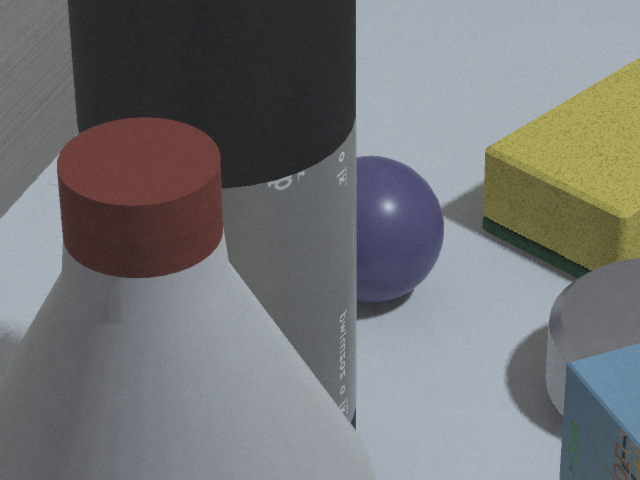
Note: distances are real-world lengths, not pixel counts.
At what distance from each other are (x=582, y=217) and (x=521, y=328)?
50 millimetres

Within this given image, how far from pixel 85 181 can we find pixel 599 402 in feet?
1.027

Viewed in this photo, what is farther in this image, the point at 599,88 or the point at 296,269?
the point at 599,88

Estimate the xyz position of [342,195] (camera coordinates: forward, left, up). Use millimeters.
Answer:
(741, -7, 14)

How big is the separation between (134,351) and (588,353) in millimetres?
424

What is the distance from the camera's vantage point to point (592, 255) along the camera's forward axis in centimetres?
92.5

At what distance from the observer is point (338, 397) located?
0.783m

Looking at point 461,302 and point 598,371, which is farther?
point 461,302

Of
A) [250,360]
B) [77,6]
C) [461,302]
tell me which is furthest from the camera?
[461,302]

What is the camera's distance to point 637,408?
0.705 m

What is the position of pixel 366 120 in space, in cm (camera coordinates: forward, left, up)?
(103.8, -2.0, 5.2)

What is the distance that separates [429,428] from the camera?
0.861 metres

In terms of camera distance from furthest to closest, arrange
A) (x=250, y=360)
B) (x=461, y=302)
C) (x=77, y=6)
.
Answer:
(x=461, y=302), (x=77, y=6), (x=250, y=360)

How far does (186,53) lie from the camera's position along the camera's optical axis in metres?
0.685

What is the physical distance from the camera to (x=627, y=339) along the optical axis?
846 millimetres

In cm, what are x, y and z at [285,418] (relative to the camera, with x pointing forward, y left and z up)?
(45.2, 0.7, -3.4)

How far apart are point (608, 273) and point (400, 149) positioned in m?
0.164

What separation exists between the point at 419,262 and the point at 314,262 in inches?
6.45

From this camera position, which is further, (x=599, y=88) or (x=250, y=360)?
(x=599, y=88)

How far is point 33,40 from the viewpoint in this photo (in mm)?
1236

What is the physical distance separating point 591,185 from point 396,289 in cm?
8.8

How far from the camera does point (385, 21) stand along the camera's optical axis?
1111mm

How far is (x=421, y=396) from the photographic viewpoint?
2.877 feet
